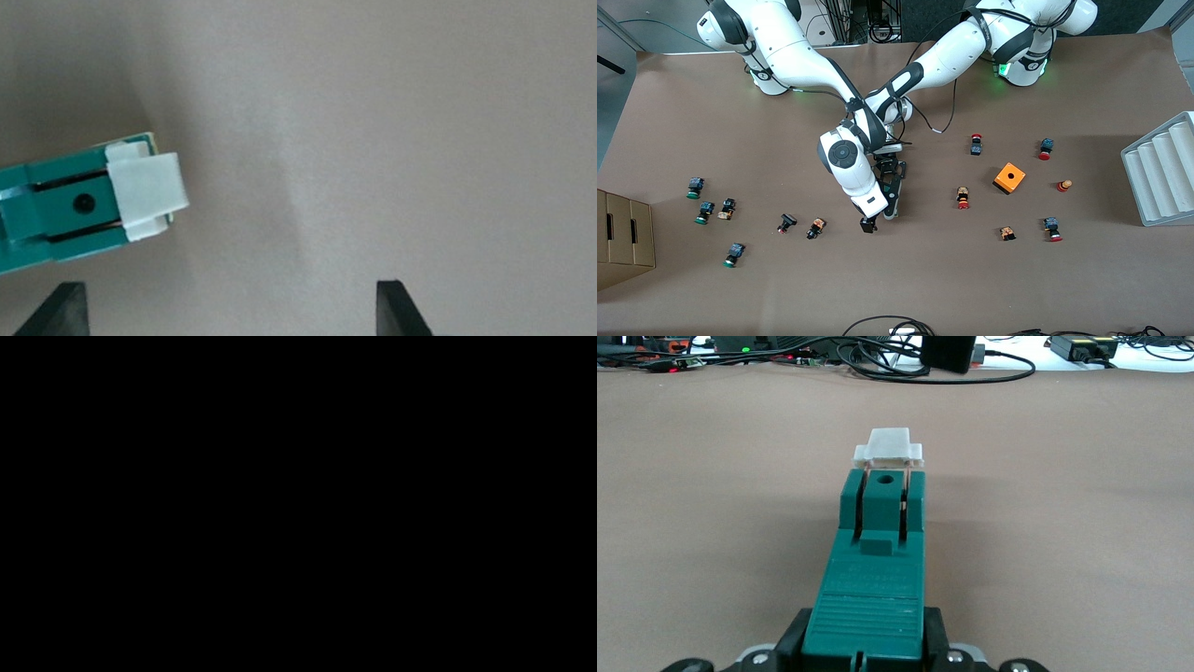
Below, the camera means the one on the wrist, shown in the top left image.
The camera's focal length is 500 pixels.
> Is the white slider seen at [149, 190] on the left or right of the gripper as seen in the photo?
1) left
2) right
1) left
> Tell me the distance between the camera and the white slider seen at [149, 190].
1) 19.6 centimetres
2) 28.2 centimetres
1) 19.6 centimetres
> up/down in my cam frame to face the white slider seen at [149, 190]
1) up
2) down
1) up
